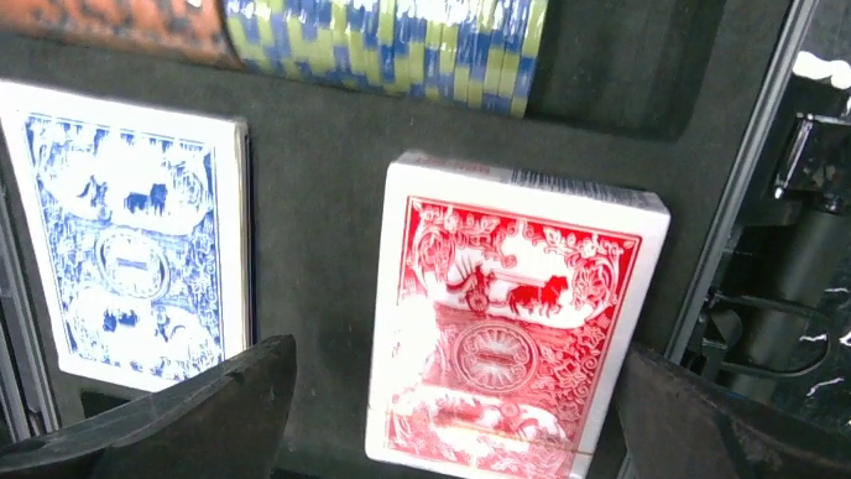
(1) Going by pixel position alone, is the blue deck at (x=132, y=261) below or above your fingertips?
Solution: above
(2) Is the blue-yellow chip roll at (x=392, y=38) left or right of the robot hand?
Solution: left
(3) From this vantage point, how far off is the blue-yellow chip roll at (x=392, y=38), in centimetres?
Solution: 11.0 centimetres
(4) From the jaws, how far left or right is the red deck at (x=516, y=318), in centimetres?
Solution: right: 1.6 centimetres
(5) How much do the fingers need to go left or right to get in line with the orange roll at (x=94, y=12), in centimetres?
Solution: left: 7.9 centimetres
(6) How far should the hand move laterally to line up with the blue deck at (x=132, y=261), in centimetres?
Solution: left: 9.2 centimetres
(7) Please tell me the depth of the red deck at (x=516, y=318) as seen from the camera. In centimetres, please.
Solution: 13.6 centimetres
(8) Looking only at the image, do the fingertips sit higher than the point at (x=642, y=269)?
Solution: no
